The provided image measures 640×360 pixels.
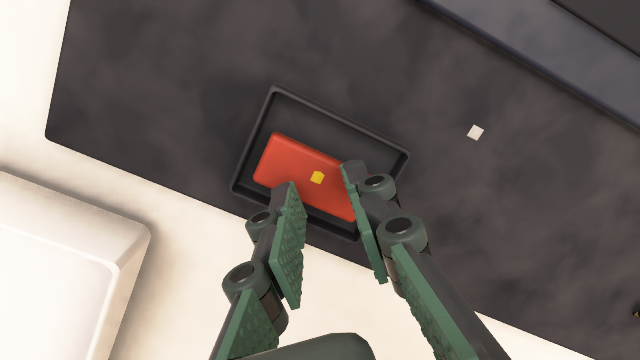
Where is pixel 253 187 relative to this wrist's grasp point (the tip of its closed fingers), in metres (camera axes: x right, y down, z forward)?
(-0.044, -0.009, 0.040)

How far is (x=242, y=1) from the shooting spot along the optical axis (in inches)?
7.15

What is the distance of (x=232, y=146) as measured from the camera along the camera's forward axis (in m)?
0.21

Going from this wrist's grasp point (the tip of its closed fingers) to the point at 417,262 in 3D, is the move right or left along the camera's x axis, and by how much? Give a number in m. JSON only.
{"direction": "right", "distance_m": 0.025}

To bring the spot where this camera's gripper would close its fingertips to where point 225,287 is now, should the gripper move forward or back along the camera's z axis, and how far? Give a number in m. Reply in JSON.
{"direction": "back", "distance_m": 0.058}

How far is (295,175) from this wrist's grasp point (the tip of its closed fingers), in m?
0.03

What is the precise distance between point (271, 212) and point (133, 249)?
110 millimetres

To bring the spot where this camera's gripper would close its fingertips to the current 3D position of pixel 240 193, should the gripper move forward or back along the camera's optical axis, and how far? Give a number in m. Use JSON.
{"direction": "forward", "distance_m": 0.031}

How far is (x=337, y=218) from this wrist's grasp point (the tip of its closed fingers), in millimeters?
52

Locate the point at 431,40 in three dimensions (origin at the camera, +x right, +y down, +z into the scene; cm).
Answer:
(6.3, -7.9, 19.1)

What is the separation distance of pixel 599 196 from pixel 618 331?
13.4 cm

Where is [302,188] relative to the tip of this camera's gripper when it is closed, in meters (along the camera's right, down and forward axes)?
(-0.012, -0.009, 0.027)

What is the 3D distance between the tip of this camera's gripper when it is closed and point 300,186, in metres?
0.03

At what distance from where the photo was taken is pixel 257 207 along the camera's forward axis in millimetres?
227

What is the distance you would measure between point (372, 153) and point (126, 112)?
0.491ft

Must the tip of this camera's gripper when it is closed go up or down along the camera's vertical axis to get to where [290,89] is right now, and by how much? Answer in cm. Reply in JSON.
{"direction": "up", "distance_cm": 6.5}

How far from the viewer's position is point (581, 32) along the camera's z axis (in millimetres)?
183

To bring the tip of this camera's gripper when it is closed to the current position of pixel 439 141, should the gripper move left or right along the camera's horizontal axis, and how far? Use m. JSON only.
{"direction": "right", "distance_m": 0.073}

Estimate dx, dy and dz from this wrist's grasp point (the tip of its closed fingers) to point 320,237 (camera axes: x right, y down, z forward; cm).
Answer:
(-0.2, 2.6, 6.6)

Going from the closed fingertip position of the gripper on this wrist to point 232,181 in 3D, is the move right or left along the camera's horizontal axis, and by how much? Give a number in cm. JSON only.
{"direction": "left", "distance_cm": 5.4}
